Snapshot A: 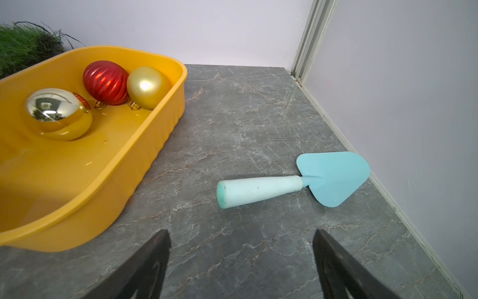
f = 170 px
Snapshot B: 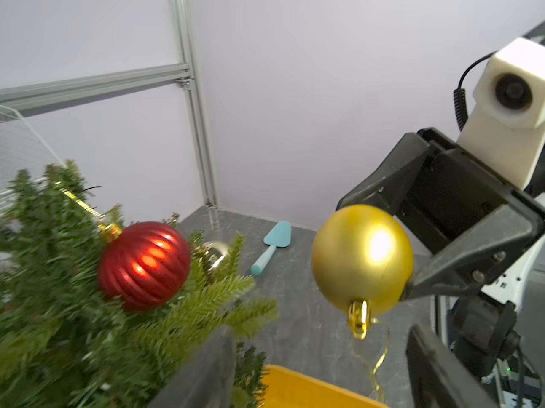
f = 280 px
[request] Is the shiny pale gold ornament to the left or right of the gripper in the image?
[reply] Right.
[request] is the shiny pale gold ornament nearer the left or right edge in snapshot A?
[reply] Left.
